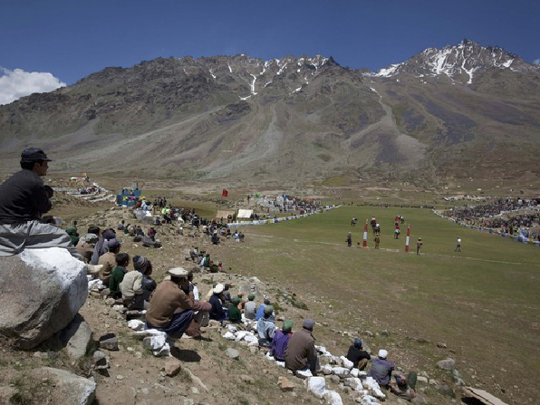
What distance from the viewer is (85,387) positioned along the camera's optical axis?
4.49 m

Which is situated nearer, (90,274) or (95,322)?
(95,322)

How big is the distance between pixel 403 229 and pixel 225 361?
43754 mm

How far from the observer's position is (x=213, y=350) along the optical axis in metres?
7.85

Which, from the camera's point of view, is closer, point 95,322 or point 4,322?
point 4,322

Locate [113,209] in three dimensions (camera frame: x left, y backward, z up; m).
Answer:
(12.04, -28.07, -0.57)

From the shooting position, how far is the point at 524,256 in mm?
32133

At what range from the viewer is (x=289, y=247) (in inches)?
1191

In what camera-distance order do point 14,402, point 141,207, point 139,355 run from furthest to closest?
point 141,207, point 139,355, point 14,402

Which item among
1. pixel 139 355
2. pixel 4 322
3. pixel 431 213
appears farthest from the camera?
pixel 431 213

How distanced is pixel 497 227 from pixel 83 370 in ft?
185

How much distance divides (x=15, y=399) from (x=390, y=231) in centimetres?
4529

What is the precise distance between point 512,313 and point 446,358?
24.8ft

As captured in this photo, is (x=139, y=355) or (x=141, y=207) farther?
(x=141, y=207)

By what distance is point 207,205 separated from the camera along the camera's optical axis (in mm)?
61831

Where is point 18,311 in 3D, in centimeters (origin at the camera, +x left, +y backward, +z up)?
(344, -495, -149)

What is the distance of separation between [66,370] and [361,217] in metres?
56.6

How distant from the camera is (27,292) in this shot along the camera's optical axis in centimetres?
504

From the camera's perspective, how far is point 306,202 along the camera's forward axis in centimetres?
7344

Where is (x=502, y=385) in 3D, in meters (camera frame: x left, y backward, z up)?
(-6.95, -11.19, -5.48)

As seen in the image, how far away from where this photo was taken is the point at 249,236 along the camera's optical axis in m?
35.0

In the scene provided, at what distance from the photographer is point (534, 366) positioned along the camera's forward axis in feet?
41.2

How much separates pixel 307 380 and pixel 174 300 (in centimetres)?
344
